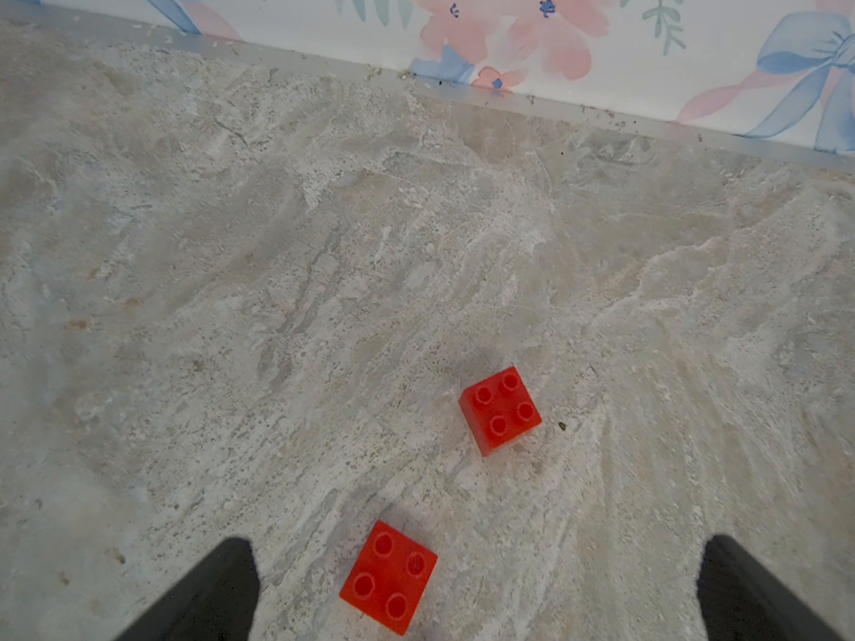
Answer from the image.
Query: What up/down adjustment of the end effector, in its own frame, centers it on the small square red plastic brick at pixel 387,581? Answer in a sentence.
Result: In the tool frame, the up-or-down offset from the tool line to the small square red plastic brick at pixel 387,581 is 4.8 inches down.
Query: Looking at the image, how far left or right of the fingertips is the small square red plastic brick at pixel 387,581? Answer in a sentence.
Result: The off-center distance of the small square red plastic brick at pixel 387,581 from the gripper centerline is 1.6 inches left.
Query: Forward gap along the gripper's pointing direction between gripper tips and the small square red plastic brick at pixel 387,581? Answer in a sentence.
Result: The along-axis distance from the fingertips to the small square red plastic brick at pixel 387,581 works out to 2.9 inches.
